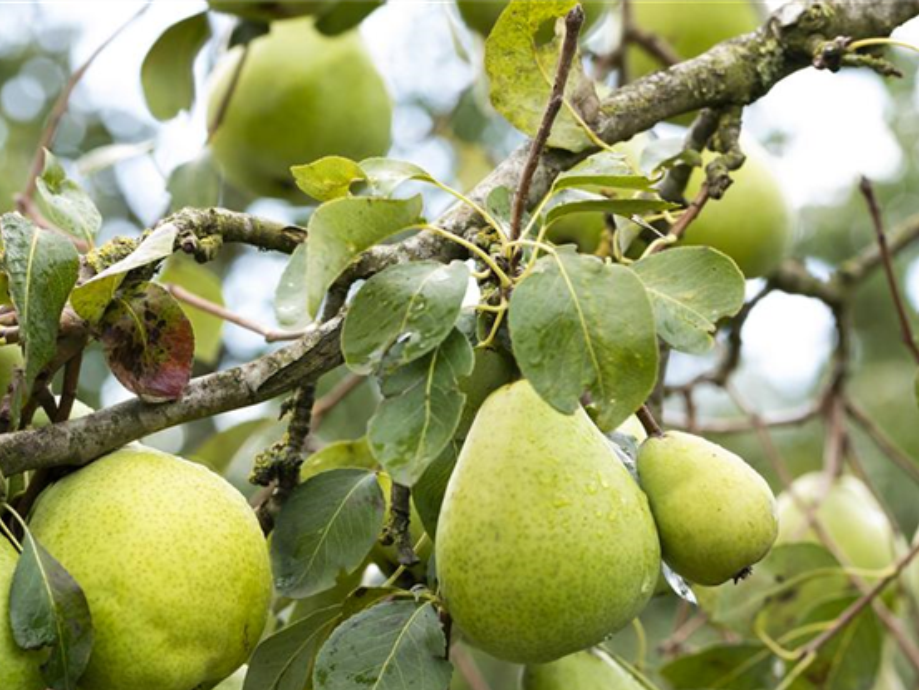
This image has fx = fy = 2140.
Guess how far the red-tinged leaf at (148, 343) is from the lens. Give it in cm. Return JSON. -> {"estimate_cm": 69.8}
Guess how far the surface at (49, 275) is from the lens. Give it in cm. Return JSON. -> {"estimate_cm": 66.2}
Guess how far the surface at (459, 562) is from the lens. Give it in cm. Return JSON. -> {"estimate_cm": 66.8}
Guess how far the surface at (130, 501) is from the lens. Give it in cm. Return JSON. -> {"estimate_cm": 68.7}
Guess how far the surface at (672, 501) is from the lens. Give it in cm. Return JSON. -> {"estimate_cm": 69.0}
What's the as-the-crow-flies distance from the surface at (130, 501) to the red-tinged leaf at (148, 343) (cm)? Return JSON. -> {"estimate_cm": 5.3}
